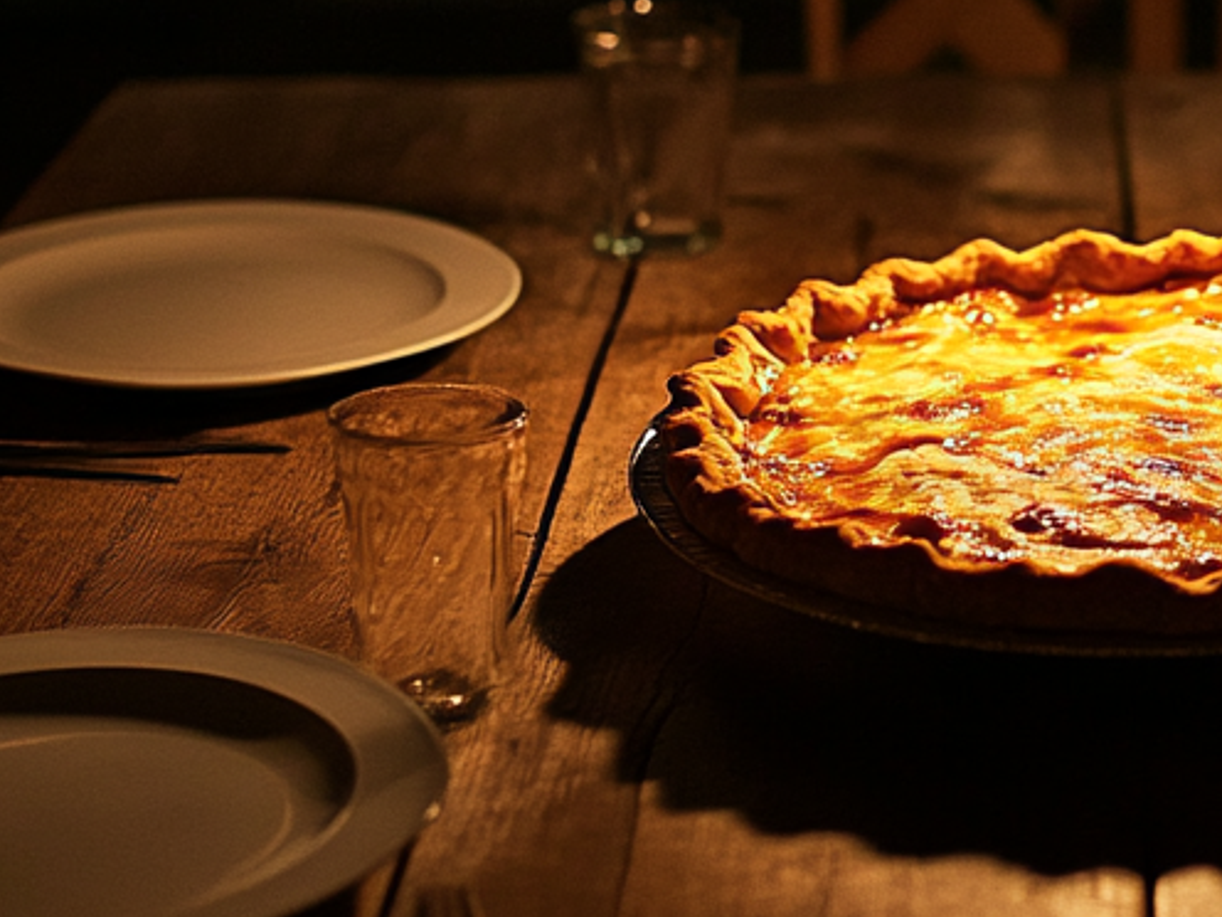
will need to grip the tall glass tumbler at pixel 432,533, how wide is it
In centimetres, please. No need to be exact.
Answer:
5 cm.
What's the end-to-end length of the tall glass tumbler at pixel 432,533 (centimetres)? No need to be exact.
Answer:
11 cm.
What's the distance from my viewpoint to the golden baked pie (centimetres)? No need to be exact.
Answer:
148 cm.
